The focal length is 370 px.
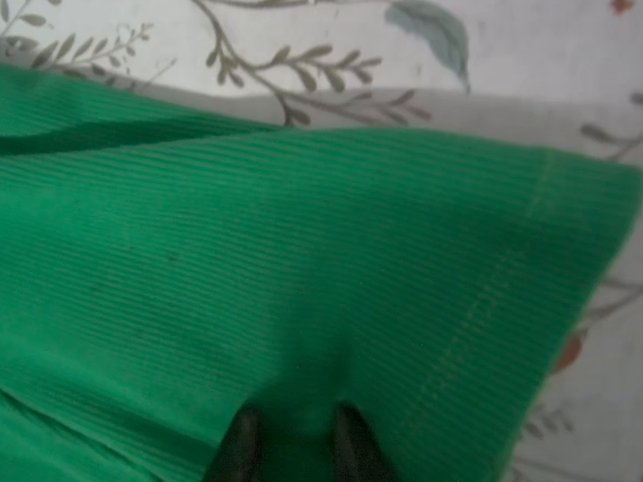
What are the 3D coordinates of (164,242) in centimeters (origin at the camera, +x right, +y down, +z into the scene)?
(-4.5, 0.0, 10.2)

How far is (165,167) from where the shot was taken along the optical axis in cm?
9.8

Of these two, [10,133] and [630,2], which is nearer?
[630,2]

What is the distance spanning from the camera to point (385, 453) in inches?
3.66

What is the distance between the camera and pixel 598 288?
91mm

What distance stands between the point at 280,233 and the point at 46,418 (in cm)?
9.6

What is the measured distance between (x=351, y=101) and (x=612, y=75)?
5.8cm

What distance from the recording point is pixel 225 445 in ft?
0.26

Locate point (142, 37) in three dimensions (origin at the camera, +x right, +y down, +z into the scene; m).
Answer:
(-0.054, -0.057, 0.105)

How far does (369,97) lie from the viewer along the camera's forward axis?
9.5cm

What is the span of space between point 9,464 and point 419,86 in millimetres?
170

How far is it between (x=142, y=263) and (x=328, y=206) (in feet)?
0.18

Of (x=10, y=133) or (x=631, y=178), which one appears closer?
(x=631, y=178)

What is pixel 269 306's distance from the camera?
0.321 ft

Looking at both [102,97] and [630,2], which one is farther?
[102,97]

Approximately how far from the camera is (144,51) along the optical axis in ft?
0.34

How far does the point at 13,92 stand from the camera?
107 millimetres

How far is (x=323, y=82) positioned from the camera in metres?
0.10

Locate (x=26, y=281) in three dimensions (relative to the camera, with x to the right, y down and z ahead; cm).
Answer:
(-9.1, 1.2, 10.9)

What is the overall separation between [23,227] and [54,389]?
0.05 meters

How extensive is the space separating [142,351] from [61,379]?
0.03 metres
